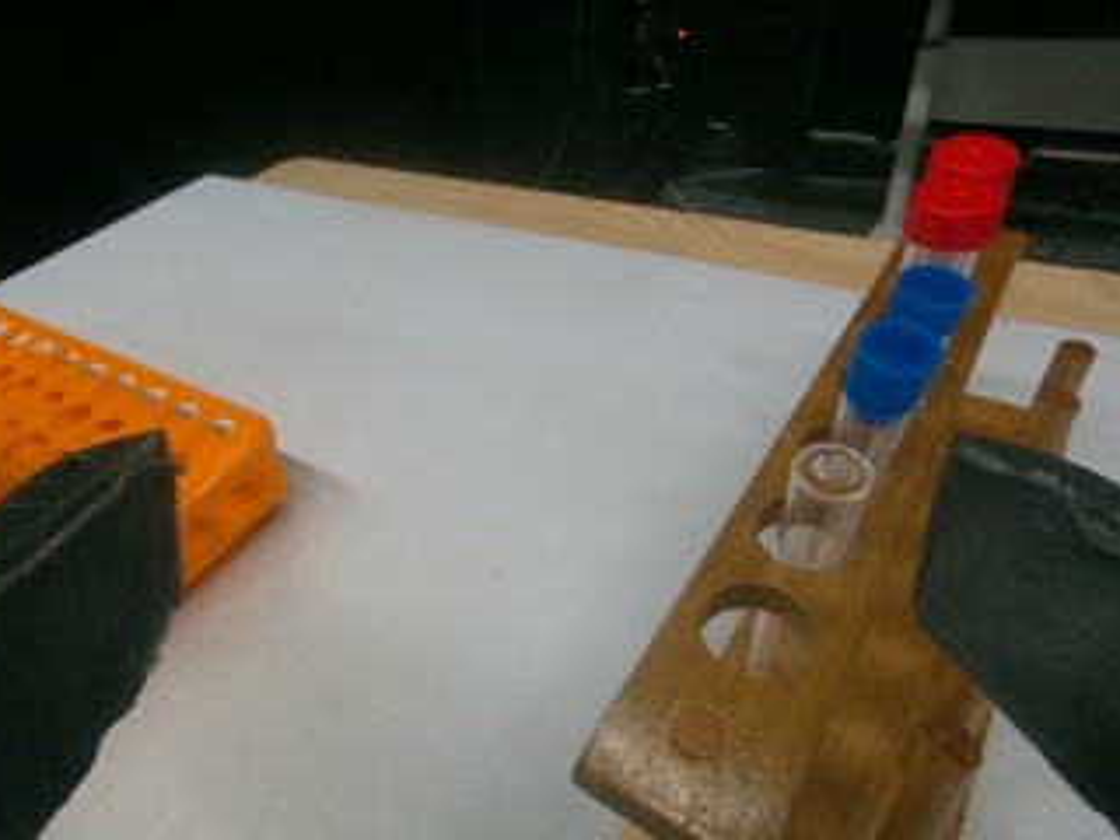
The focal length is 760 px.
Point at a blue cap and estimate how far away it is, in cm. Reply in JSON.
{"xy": [929, 299], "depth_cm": 18.1}
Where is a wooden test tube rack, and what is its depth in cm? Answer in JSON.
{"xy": [799, 764], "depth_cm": 13.3}
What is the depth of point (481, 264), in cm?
47.4
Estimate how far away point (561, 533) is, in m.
0.294
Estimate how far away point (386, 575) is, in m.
0.291
